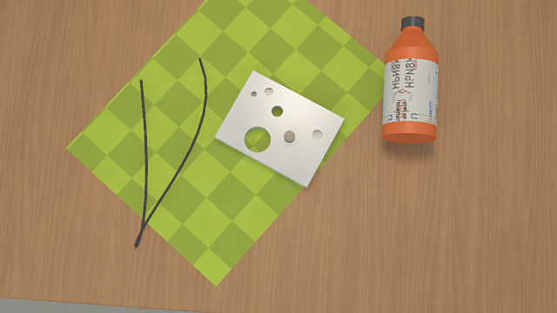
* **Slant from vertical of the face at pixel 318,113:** 90°
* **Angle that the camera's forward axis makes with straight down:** 9°
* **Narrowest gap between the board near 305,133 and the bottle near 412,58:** 2 inches
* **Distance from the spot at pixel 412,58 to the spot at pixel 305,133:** 6 inches
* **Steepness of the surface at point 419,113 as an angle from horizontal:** 11°
